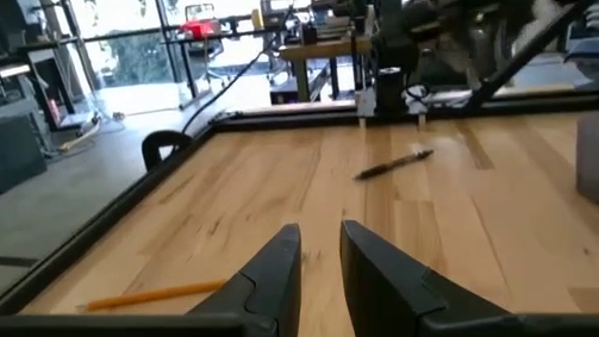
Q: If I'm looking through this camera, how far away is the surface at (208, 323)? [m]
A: Roughly 0.035 m.
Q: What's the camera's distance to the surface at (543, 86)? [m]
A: 0.750 m from the camera.
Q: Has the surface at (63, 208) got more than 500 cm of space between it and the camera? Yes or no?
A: no
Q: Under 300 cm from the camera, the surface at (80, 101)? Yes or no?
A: no
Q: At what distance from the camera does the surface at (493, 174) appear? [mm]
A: I'd estimate 501 mm.
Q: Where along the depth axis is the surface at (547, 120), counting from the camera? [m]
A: Somewhere near 0.644 m.
